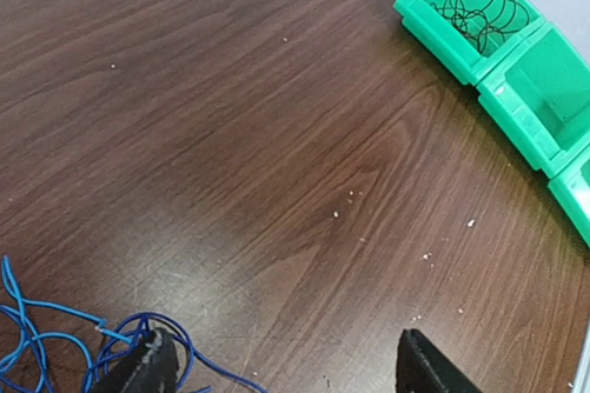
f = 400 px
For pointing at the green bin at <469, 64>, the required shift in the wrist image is up.
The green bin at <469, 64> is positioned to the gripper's right.
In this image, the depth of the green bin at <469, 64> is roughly 35.7 cm.
